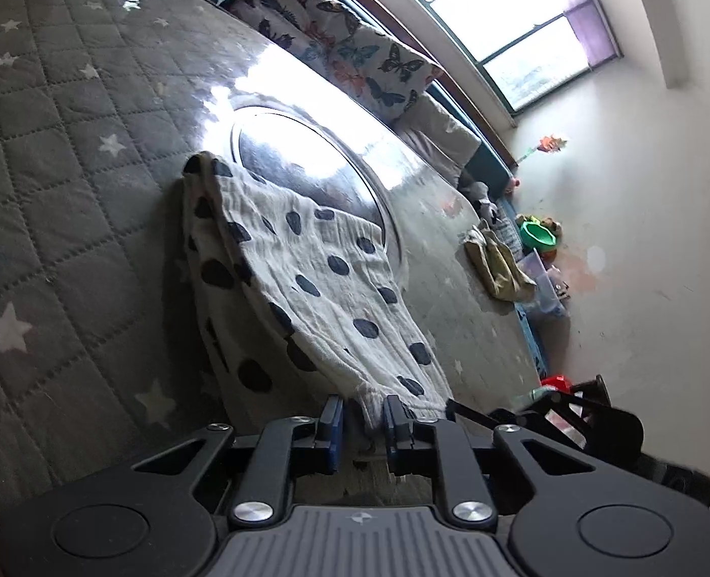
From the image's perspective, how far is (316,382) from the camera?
162 mm

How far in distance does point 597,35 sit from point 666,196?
163.8 cm

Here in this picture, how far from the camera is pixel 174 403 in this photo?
17.9 cm

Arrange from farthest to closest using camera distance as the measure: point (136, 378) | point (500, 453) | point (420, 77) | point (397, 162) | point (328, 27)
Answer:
point (420, 77)
point (328, 27)
point (397, 162)
point (136, 378)
point (500, 453)

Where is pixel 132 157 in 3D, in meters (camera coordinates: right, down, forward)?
(-0.163, -0.099, 0.229)

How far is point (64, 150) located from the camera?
18.3 cm

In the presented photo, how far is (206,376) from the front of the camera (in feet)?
0.665

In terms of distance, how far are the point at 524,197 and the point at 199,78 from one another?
2791 mm

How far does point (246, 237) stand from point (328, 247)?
3.90 inches

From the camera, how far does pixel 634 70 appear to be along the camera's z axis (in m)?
2.117

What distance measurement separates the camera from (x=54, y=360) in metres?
0.135

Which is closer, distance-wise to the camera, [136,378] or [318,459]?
[318,459]

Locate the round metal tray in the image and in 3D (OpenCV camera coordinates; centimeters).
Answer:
(311,169), at (-5.0, -13.7, 41.7)

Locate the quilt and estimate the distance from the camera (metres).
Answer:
[58,159], 0.177 metres

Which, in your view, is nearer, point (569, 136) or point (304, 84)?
point (304, 84)

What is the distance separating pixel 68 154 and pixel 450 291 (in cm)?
50.6

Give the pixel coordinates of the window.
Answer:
(514, 33)

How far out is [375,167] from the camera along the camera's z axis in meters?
0.572

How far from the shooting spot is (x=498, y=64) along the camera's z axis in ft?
8.450

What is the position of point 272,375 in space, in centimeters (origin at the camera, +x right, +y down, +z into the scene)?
(-4.2, 4.4, 18.3)
